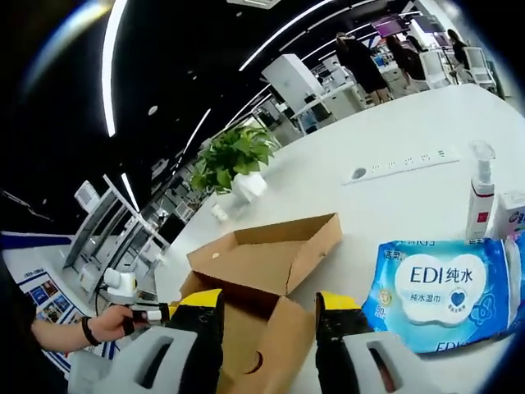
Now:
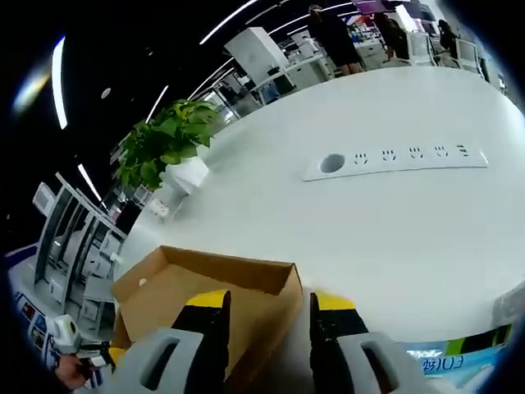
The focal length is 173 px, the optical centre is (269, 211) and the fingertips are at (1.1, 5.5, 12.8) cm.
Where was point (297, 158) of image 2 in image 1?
[337, 170]
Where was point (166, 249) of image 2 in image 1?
[238, 232]
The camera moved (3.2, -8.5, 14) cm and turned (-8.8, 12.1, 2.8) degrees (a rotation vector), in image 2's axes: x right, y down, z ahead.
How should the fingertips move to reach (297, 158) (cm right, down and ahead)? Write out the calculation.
Same point in image 1: (337, 170)
Lens distortion: too large to triangulate
Depth by eye: about 30.2 cm
Right of the camera: about 5.1 cm
Down from the camera: about -9.5 cm
From the fingertips = (right, down, depth) - fingertips = (5.1, -9.5, 30.2) - (1.1, 5.5, 12.8) = (4.0, -15.0, 17.4) cm
Between the fingers? no
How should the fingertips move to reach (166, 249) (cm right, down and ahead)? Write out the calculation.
Same point in image 1: (238, 232)
Lens distortion: too large to triangulate
Depth by eye: about 27.1 cm
Right of the camera: about -18.7 cm
Down from the camera: about 7.1 cm
From the fingertips = (right, down, depth) - fingertips = (-18.7, 7.1, 27.1) - (1.1, 5.5, 12.8) = (-19.8, 1.6, 14.3) cm
Between the fingers? no
